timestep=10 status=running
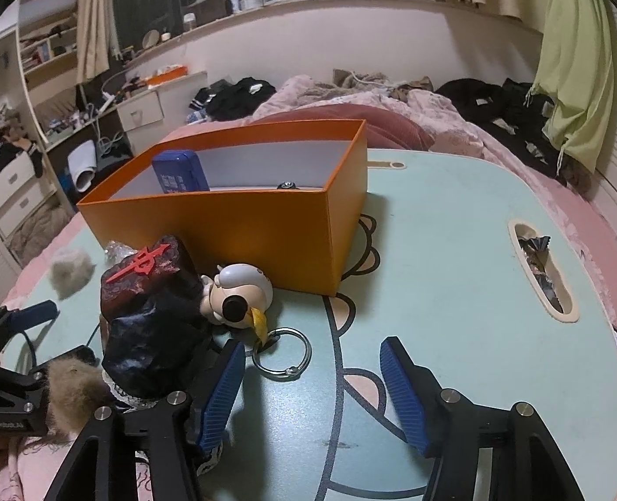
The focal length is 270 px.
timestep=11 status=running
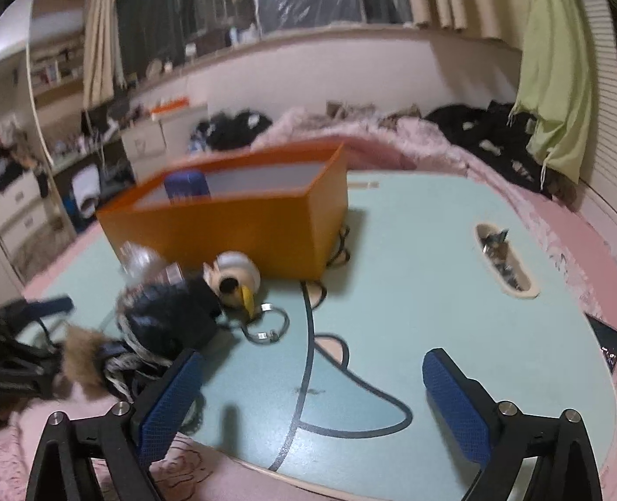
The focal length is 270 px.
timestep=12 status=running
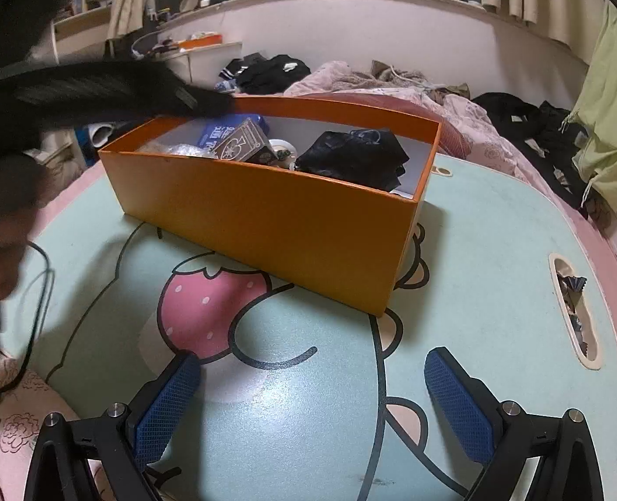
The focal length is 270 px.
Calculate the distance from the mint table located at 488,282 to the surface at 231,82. About 144.5 cm
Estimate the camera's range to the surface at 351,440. About 8.6 cm
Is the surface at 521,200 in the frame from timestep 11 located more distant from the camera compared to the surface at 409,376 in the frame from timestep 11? Yes
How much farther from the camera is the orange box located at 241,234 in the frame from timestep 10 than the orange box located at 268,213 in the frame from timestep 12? 2.1 cm
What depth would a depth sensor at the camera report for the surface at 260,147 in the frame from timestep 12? About 16.8 cm
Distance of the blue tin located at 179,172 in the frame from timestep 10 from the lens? About 20.2 cm
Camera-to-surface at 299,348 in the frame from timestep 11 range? About 14.3 cm
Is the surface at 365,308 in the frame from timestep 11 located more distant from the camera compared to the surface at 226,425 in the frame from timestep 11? Yes
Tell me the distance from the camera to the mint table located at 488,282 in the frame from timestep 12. About 14.0 cm
